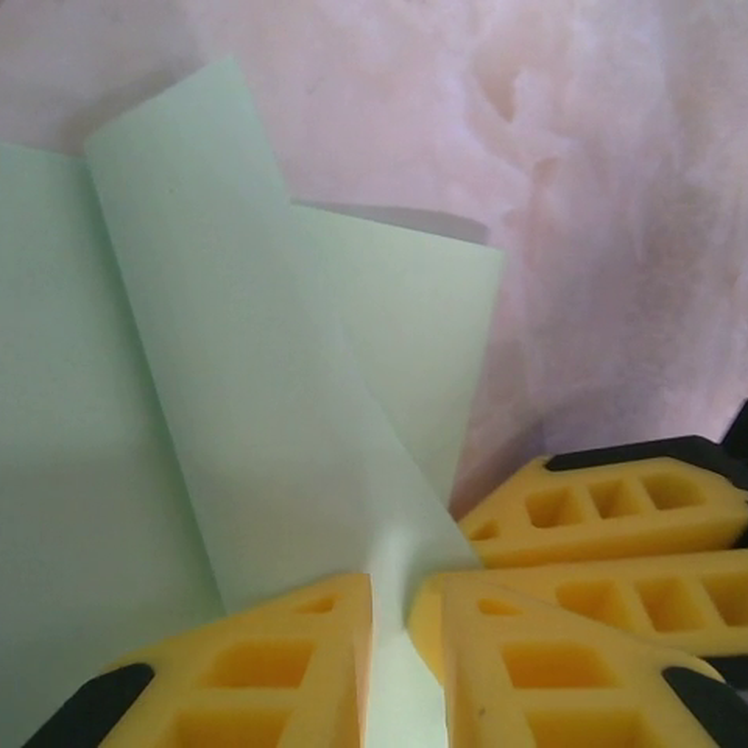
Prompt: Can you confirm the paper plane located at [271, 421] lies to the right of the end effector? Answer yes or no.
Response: No.

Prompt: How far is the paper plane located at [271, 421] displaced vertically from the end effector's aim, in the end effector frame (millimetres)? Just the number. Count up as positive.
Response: +30

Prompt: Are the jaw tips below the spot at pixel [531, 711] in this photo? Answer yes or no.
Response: No.

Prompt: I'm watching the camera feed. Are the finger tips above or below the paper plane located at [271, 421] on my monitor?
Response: Below.

